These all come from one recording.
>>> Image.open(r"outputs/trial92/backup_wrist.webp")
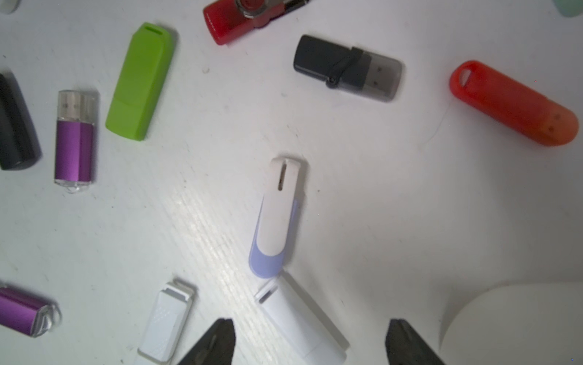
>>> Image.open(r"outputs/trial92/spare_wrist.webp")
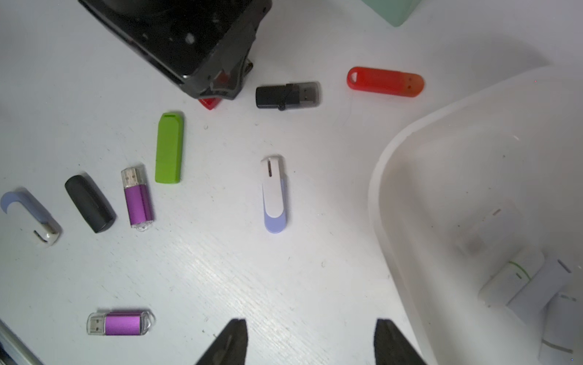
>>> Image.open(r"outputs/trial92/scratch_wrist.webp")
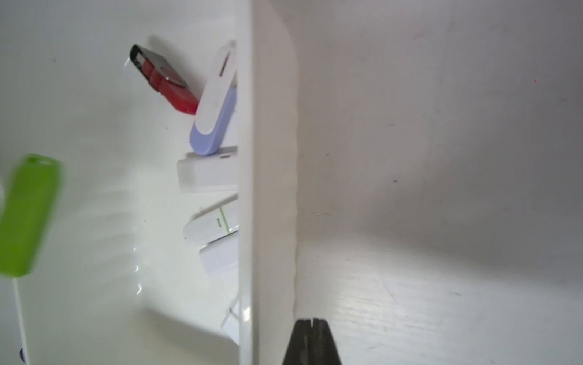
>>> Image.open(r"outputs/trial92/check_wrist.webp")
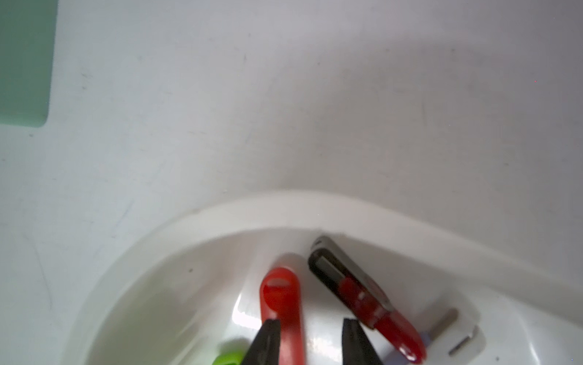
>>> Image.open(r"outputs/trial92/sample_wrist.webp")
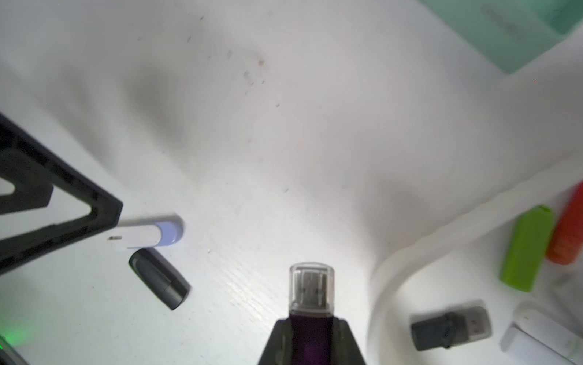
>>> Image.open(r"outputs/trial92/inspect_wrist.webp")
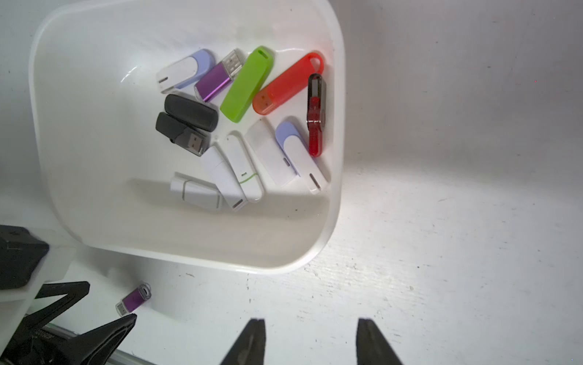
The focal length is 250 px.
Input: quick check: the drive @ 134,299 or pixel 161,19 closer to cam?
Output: That's pixel 161,19.
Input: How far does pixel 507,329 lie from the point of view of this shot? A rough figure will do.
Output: Approximately 169 millimeters.
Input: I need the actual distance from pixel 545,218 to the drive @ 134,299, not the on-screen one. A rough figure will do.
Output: They're about 380 millimeters apart.
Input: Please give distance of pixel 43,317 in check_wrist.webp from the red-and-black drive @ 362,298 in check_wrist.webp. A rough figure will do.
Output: About 156 millimeters.
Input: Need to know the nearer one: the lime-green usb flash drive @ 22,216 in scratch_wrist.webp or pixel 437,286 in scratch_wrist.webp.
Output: Pixel 437,286 in scratch_wrist.webp is closer.
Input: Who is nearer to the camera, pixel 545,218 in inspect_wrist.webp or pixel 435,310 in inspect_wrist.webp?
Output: It's pixel 545,218 in inspect_wrist.webp.
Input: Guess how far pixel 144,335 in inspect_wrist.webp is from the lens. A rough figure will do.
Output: Roughly 287 millimeters.
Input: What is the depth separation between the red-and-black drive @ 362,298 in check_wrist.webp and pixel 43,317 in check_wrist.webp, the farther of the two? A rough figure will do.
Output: Close to 34 millimeters.
